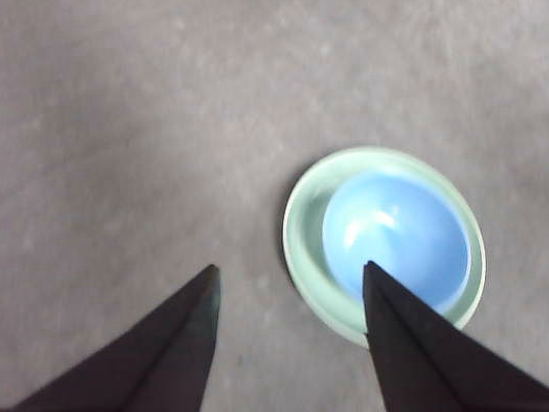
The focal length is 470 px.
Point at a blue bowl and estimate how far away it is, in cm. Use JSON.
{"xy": [387, 219], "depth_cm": 47.4}
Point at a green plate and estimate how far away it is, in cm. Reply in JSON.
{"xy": [341, 313], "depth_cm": 42.4}
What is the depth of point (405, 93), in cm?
57.4
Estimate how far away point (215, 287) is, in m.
0.12
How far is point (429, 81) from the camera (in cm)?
59.1
